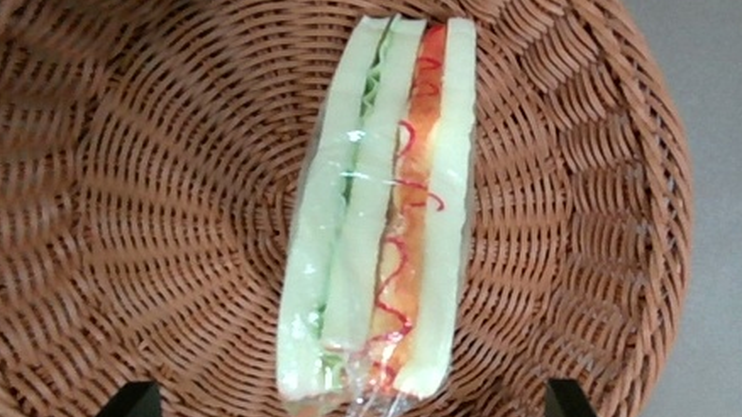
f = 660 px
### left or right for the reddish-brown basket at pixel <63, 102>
I'm going with left.

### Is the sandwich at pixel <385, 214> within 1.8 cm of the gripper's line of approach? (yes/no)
no

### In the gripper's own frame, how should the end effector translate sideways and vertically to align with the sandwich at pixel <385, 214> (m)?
The gripper should go 0.004 m left and 0.035 m up.

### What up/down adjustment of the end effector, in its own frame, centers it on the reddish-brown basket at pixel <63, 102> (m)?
You'd move 0.066 m up.

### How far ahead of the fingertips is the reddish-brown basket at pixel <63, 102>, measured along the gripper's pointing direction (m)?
Around 0.119 m to go.

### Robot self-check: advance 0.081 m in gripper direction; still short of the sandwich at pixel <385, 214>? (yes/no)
no

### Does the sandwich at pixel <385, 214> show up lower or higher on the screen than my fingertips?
The sandwich at pixel <385, 214> is higher in the camera image.

